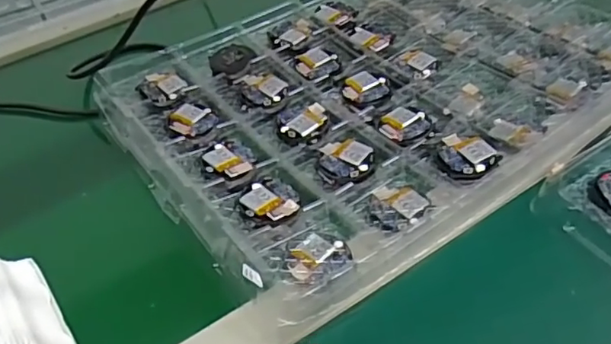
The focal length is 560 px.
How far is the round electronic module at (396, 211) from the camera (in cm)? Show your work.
Edges: (367, 206), (433, 206)
True size ≈ 4.6 cm
Apparent size = 433 − 367 = 66 px
Distance = focal length × true size ÷ apparent size = 560 × 4.6 ÷ 66 = 39.0 cm
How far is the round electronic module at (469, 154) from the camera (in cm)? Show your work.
Edges: (435, 156), (503, 156)
True size ≈ 4.9 cm
Apparent size = 503 − 435 = 68 px
Distance = focal length × true size ÷ apparent size = 560 × 4.9 ÷ 68 = 40.4 cm
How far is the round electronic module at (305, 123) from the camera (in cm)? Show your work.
Edges: (275, 122), (328, 122)
True size ≈ 4.3 cm
Apparent size = 328 − 275 = 53 px
Distance = focal length × true size ÷ apparent size = 560 × 4.3 ÷ 53 = 45.4 cm
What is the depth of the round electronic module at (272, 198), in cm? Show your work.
Edges: (237, 201), (299, 201)
True size ≈ 4.4 cm
Apparent size = 299 − 237 = 62 px
Distance = focal length × true size ÷ apparent size = 560 × 4.4 ÷ 62 = 39.7 cm
